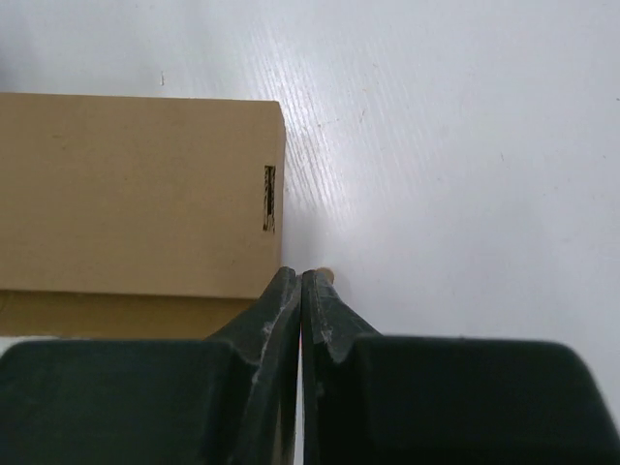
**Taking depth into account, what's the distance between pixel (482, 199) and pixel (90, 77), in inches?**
9.8

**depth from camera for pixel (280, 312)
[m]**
0.094

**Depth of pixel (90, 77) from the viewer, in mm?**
222

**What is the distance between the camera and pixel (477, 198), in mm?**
231

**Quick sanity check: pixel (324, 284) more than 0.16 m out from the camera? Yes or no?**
No

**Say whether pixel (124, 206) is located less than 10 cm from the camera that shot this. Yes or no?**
No

